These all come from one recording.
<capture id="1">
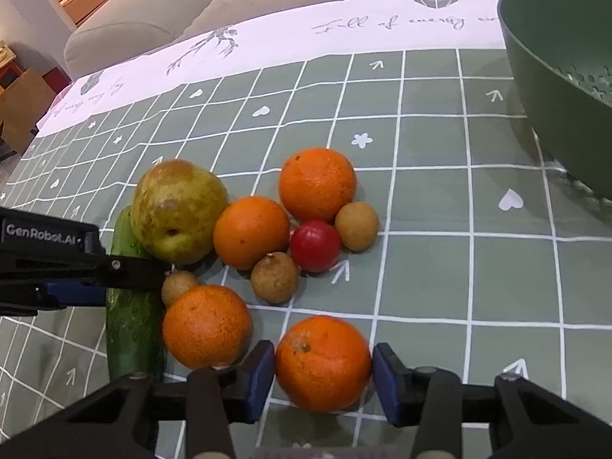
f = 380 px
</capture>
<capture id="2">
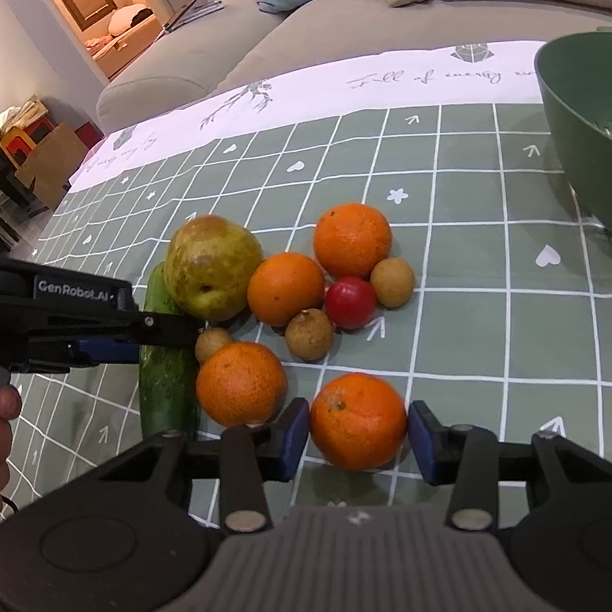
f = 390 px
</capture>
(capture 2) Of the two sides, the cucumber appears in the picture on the left.
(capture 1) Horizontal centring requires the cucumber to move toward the right.
